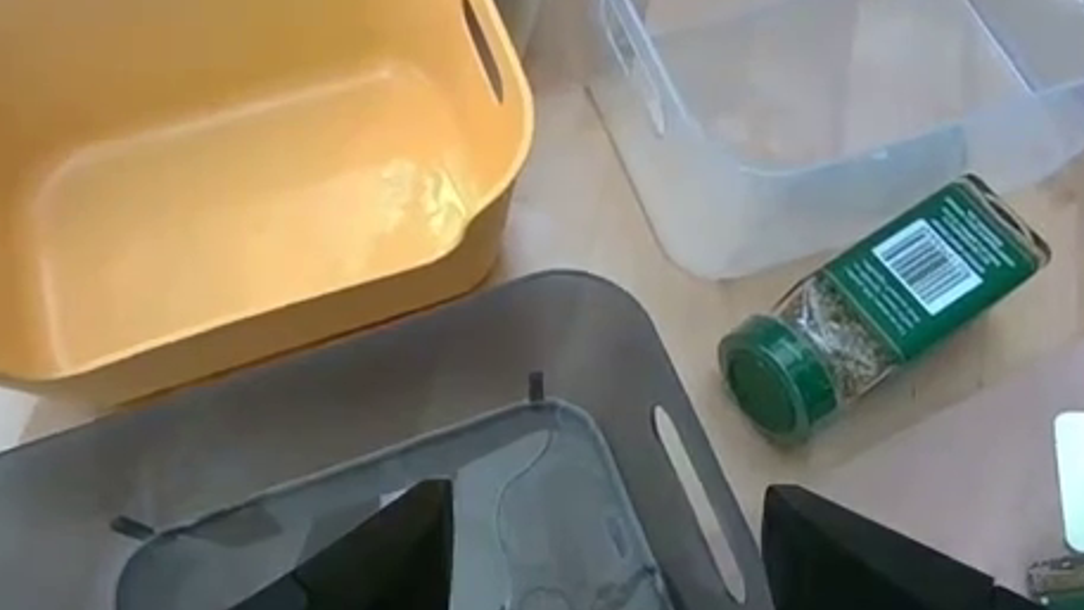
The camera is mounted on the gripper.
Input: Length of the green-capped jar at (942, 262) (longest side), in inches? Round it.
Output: 4 in
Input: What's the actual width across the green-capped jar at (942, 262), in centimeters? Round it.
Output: 4 cm
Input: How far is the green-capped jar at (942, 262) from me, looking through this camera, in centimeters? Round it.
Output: 25 cm
